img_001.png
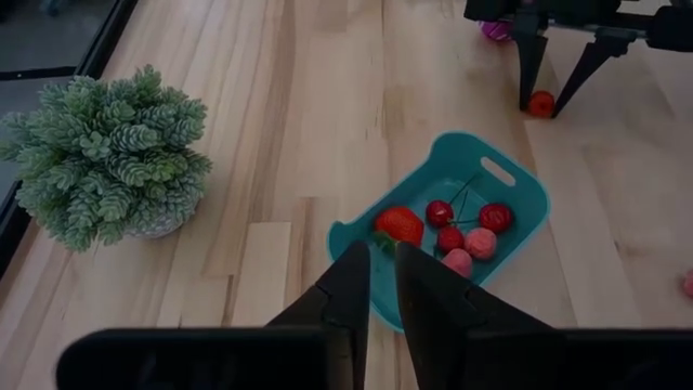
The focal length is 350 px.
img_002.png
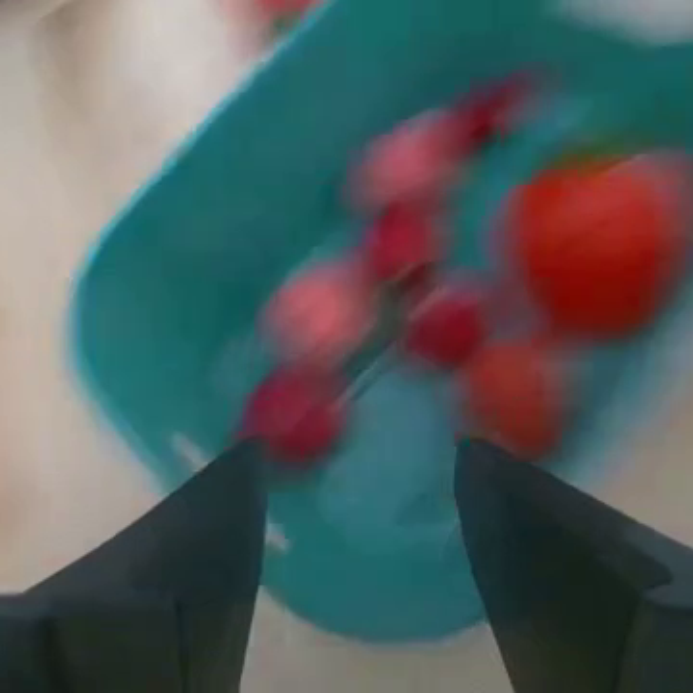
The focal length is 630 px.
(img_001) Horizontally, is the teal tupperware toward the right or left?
right
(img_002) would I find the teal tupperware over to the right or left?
left
